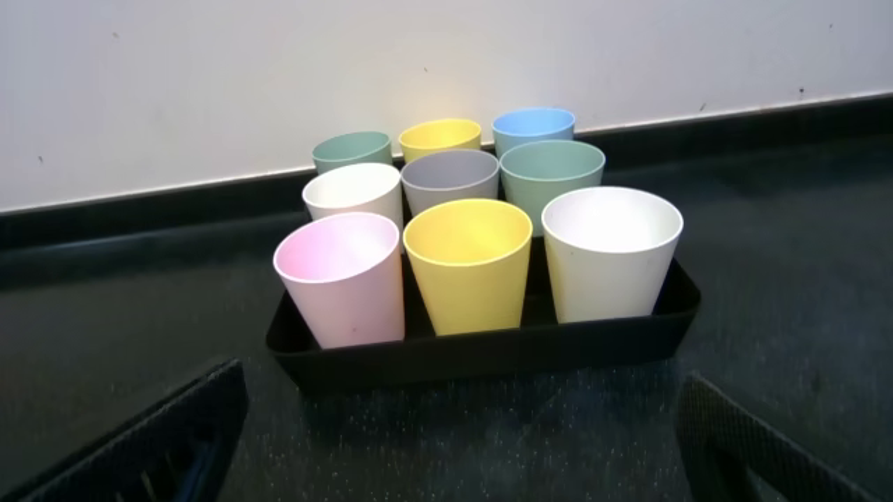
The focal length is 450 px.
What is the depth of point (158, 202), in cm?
48.7
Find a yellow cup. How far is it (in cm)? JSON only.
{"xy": [468, 265], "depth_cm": 23.5}
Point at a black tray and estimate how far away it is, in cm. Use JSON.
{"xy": [487, 347], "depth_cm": 26.4}
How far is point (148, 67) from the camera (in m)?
0.428
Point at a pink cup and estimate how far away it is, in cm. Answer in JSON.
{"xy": [342, 279], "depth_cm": 24.1}
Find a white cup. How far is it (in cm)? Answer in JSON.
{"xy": [611, 254], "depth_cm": 23.3}
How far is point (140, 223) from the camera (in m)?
0.498
